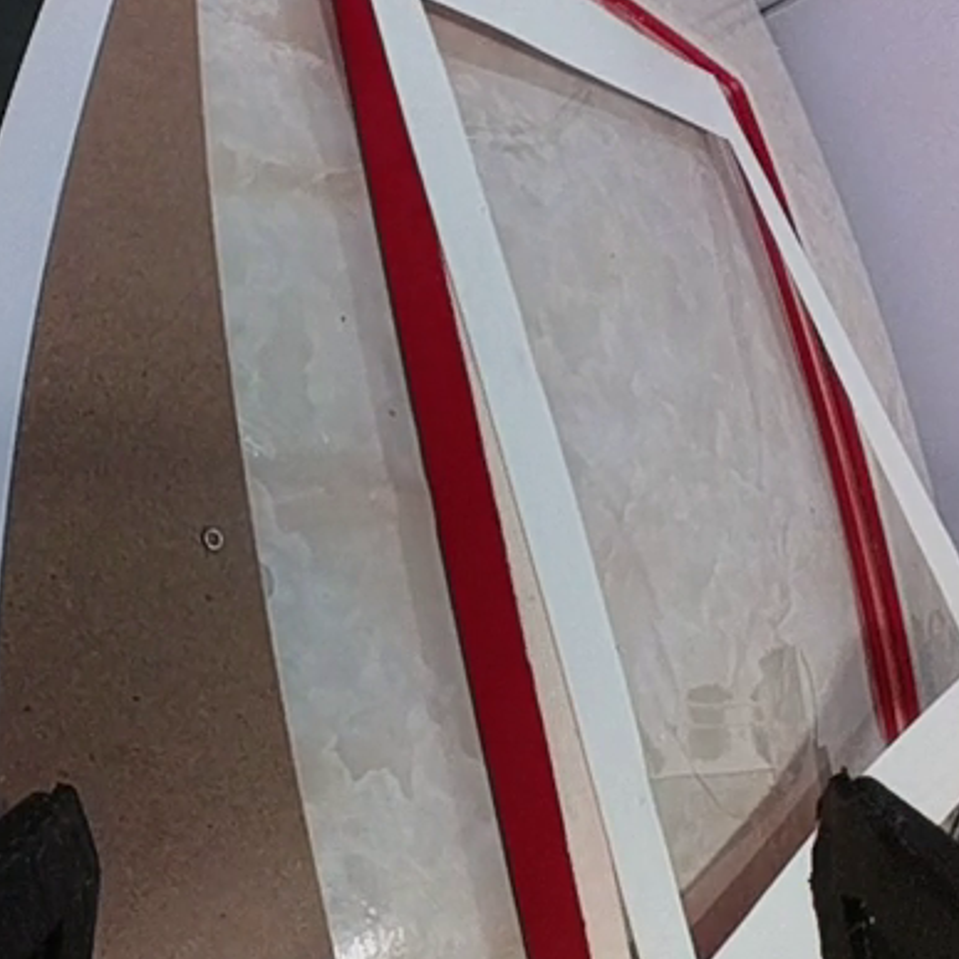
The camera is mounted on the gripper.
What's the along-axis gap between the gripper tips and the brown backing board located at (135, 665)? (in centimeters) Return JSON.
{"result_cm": 4.9}
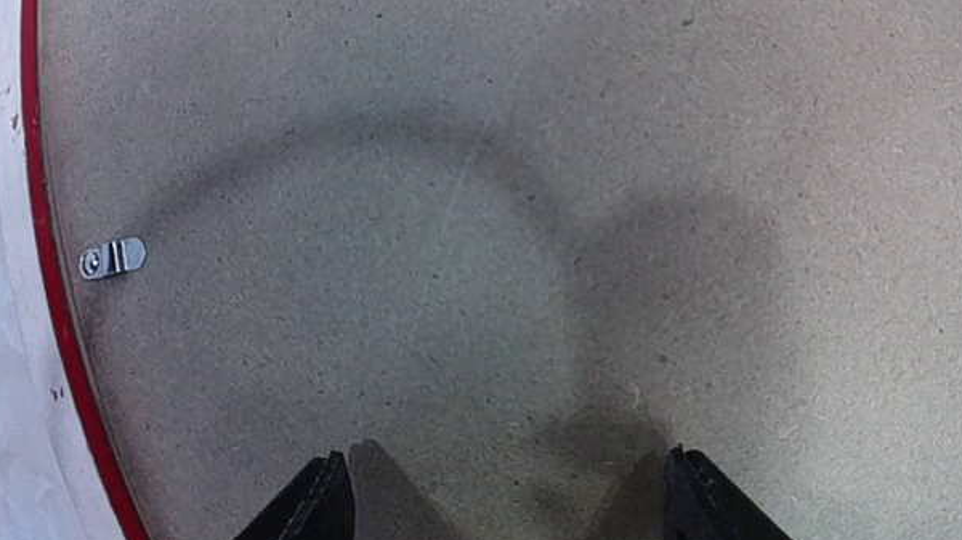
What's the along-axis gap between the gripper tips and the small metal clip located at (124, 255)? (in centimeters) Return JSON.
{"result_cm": 3.7}
